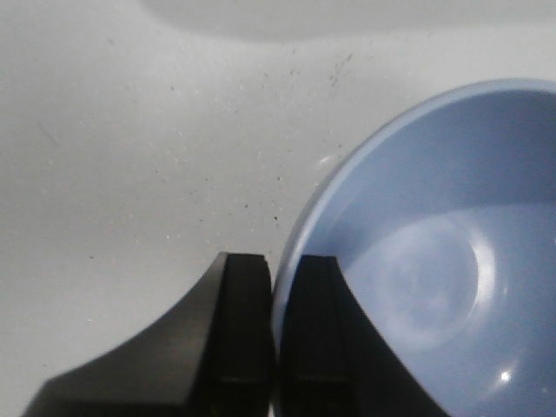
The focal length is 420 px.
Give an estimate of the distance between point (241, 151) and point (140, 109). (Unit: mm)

50

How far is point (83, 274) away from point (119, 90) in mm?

87

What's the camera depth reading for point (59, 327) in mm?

199

